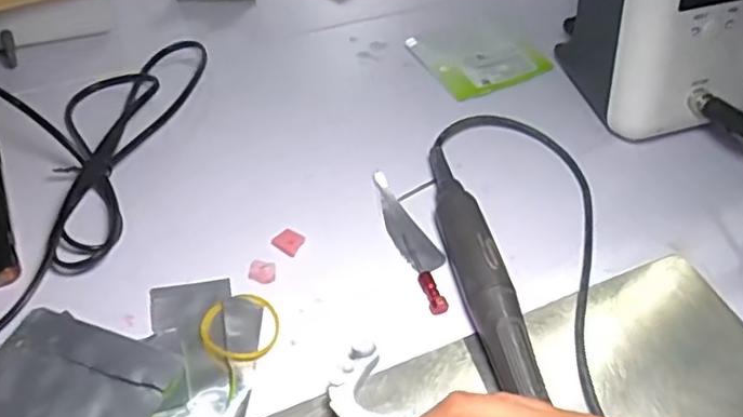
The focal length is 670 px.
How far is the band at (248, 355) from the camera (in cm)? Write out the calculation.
Edge pixels: (199, 329), (281, 329)
Physical span ~ 4.3 cm
Span in the image = 281 - 199 = 82 px
Depth = focal length * physical span / span in the image = 670 * 4.3 / 82 = 35.1 cm
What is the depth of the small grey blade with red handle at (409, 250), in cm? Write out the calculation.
Edge pixels: (373, 173), (447, 308)
Physical span ~ 9.3 cm
Span in the image = sqrt((447 - 373)**2 + (308 - 173)**2) = 154 px
Depth = focal length * physical span / span in the image = 670 * 9.3 / 154 = 40.5 cm
